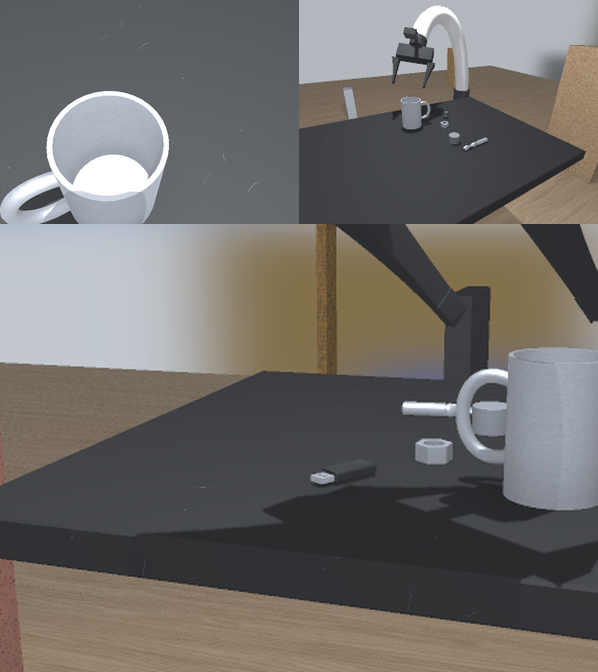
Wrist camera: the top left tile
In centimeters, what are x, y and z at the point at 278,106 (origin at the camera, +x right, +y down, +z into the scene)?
(12.2, -0.5, 34.7)

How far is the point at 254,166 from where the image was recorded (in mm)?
316

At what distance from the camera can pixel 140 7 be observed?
1.297 feet

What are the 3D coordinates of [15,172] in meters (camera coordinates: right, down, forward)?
(-0.104, 0.047, 0.301)

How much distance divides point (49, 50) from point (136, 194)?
0.209 m

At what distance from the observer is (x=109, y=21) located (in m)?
0.383

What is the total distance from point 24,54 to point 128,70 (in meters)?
0.096

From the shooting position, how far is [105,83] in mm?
347

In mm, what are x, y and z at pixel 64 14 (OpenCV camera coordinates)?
(-85, -98, 383)

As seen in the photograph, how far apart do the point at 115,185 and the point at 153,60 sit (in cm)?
13.1

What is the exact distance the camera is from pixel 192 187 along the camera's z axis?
0.996 ft

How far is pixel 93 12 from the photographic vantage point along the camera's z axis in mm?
387

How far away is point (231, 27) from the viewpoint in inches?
15.40

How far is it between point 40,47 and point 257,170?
0.229 metres

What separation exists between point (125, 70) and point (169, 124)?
68mm

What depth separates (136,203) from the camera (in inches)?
8.56

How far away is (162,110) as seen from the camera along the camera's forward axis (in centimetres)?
33.7
